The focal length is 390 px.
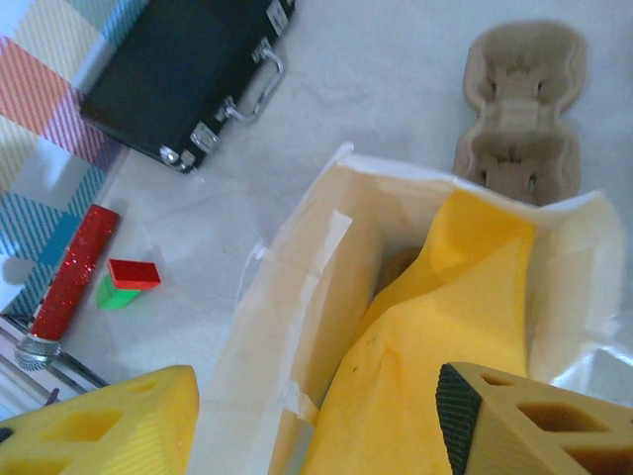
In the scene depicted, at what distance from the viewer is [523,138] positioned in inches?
14.69

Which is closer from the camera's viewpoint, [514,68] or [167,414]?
[167,414]

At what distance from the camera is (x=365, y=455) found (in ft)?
0.63

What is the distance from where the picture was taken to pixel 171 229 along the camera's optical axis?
524 mm

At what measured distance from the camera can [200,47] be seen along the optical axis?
51.1cm

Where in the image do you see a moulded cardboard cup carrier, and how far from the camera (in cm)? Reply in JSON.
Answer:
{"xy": [521, 99], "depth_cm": 37.7}

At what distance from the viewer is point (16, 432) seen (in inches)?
2.45

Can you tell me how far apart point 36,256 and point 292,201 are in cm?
42.9

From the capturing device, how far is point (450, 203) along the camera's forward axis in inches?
8.91

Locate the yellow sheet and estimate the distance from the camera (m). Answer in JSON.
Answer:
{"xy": [435, 336], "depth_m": 0.197}

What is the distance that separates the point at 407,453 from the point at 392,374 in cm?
3.7

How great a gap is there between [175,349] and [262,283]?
347 millimetres

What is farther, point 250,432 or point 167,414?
point 250,432

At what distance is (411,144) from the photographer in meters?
0.45

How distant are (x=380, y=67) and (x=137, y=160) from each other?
37.0 centimetres

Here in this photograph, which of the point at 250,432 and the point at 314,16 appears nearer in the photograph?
the point at 250,432

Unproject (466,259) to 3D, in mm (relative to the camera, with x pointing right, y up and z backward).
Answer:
(88, -12, -222)

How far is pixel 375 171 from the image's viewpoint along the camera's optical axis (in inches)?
7.30

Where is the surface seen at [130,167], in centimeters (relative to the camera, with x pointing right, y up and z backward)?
(-27.1, 10.6, -57.6)
